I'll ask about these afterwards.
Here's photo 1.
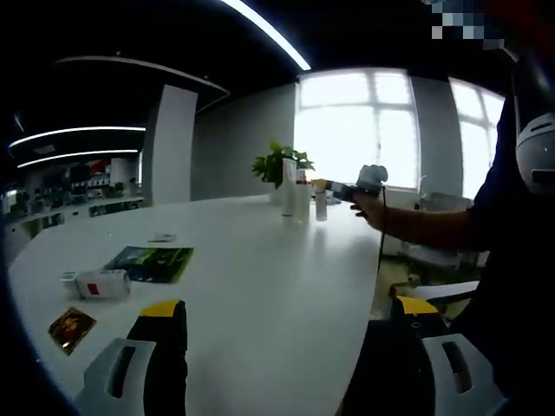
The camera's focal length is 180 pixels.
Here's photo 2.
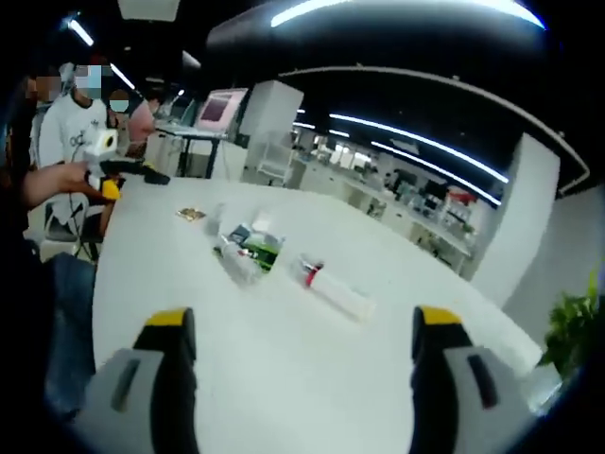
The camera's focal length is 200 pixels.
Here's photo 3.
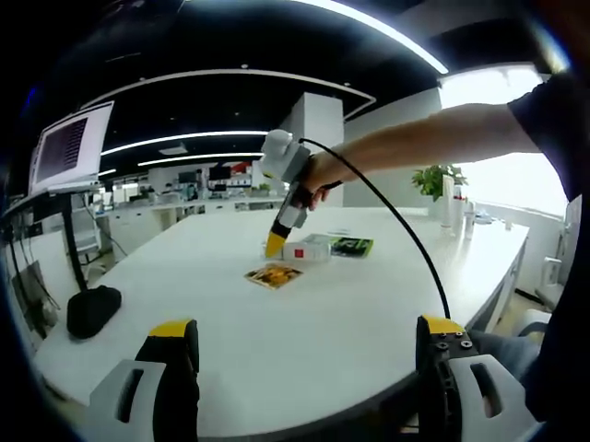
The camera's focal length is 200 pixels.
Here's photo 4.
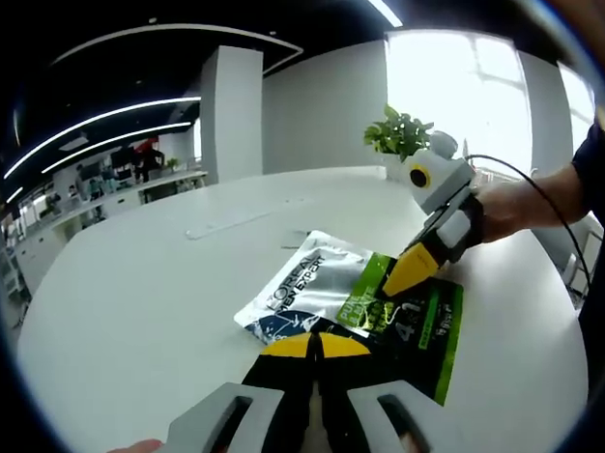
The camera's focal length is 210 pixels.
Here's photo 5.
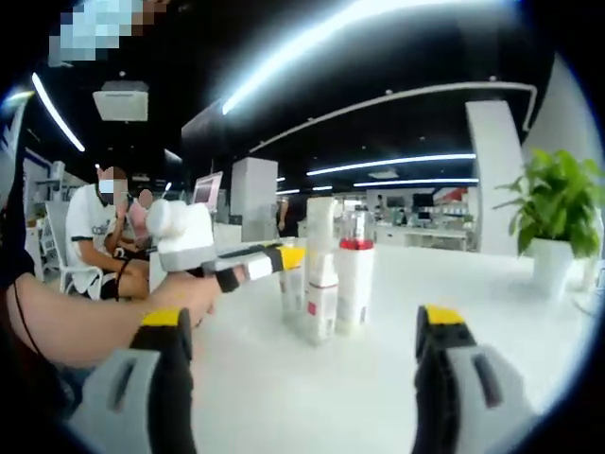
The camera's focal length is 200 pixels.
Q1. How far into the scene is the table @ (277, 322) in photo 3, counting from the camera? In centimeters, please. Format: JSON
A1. {"result_cm": 17.3}

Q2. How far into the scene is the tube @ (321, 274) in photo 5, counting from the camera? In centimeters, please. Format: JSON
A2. {"result_cm": 21.2}

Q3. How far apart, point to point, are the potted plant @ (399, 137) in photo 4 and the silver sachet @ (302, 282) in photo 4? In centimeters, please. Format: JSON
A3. {"result_cm": 85.2}

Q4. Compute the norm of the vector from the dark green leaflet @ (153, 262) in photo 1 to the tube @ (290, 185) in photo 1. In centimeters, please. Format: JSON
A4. {"result_cm": 37.4}

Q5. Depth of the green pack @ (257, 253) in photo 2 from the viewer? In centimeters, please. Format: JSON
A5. {"result_cm": 39.0}

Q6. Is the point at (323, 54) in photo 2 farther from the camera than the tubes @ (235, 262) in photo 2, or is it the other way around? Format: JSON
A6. {"result": "point at (323, 54) in photo 2"}

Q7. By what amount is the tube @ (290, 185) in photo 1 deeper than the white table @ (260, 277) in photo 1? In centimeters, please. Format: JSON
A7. {"result_cm": 25.1}

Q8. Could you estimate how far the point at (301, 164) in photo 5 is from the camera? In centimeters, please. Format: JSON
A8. {"result_cm": 560.1}

